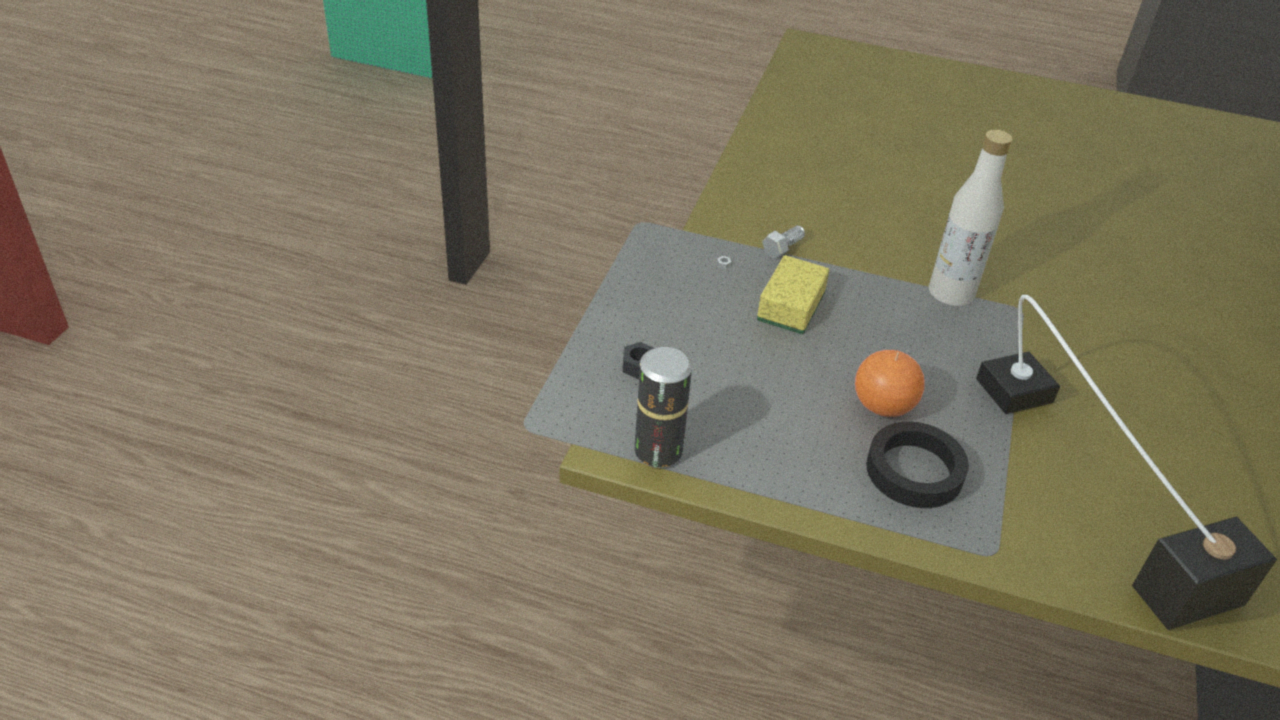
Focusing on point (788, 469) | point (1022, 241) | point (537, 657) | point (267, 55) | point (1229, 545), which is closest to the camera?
point (1229, 545)

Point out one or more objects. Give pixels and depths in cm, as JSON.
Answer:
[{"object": "sponge", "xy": [793, 294], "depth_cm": 138.6}, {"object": "bottle", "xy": [971, 226], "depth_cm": 137.0}]

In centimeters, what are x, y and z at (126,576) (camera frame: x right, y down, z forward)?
(-96.0, 40.5, 211.3)

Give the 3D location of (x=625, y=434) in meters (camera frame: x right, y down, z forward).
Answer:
(-0.016, 0.082, 1.251)

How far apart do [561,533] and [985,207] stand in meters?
1.179

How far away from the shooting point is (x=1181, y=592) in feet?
3.489

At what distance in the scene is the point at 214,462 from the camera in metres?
2.332

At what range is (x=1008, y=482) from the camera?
122.9 cm

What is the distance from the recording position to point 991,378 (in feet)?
4.315

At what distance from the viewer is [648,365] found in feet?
3.734

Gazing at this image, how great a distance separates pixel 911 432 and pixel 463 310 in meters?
1.665

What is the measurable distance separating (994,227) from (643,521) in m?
1.106

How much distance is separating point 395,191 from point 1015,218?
6.313 ft

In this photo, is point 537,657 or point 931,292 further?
point 537,657

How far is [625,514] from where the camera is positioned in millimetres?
2286

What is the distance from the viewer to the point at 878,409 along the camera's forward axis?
49.77 inches

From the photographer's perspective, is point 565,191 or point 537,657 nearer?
point 537,657

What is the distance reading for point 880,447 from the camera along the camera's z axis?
1.223 metres
